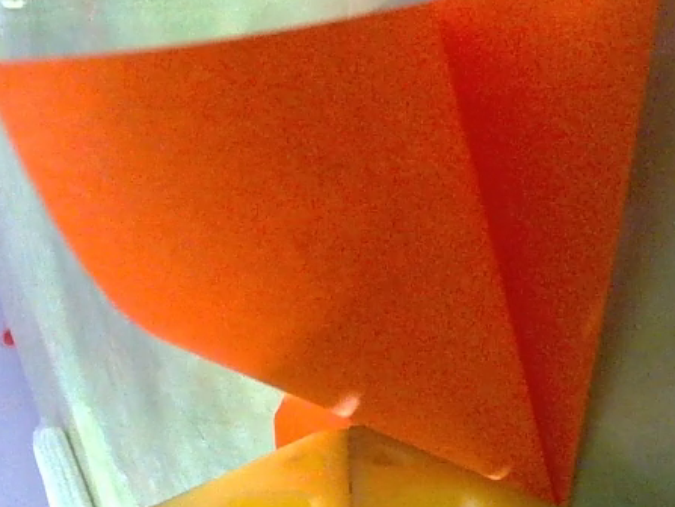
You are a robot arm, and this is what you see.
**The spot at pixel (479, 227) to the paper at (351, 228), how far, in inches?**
0.6 inches

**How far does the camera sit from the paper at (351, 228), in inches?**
Its depth is about 2.7 inches.

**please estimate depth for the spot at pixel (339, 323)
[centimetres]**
That's 7.6 centimetres.

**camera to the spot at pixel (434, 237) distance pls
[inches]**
That's 2.5 inches.

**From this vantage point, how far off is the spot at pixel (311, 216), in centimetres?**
Roughly 7.0 centimetres.

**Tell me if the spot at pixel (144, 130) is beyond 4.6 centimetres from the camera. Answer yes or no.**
Yes

